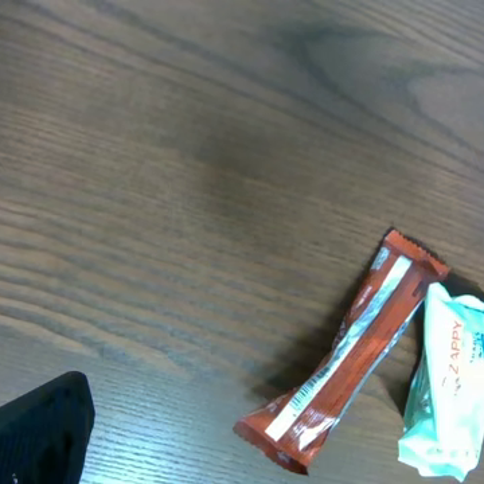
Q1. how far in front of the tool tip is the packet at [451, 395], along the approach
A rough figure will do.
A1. 13 cm.

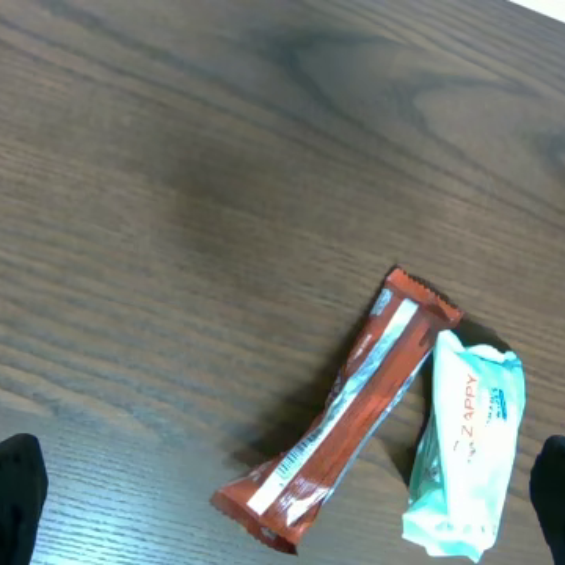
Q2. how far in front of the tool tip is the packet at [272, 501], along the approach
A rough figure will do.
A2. 11 cm.

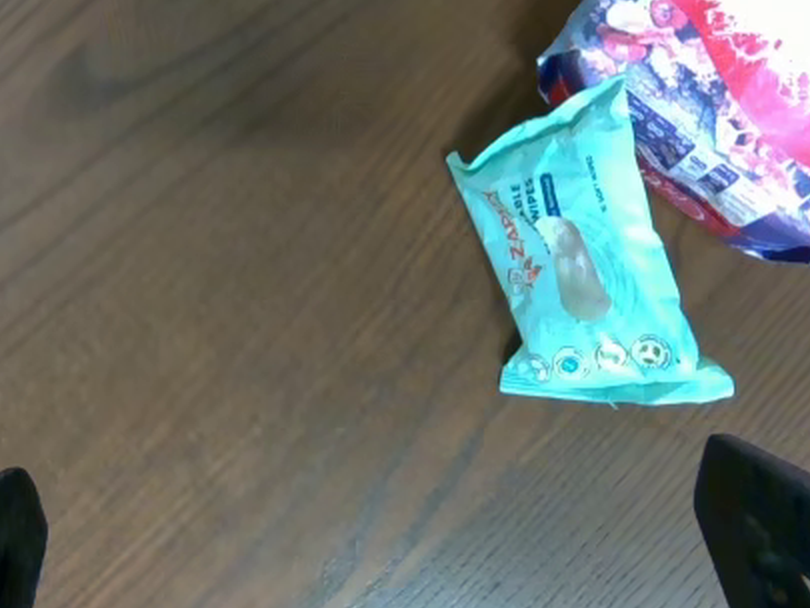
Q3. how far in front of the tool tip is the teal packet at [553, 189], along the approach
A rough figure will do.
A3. 17 cm.

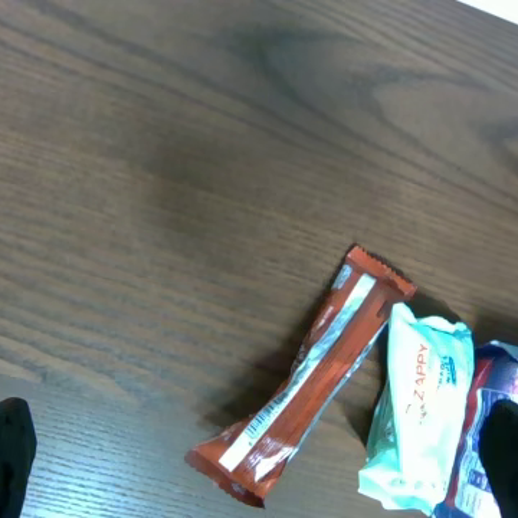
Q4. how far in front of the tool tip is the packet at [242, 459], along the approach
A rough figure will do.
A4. 11 cm.

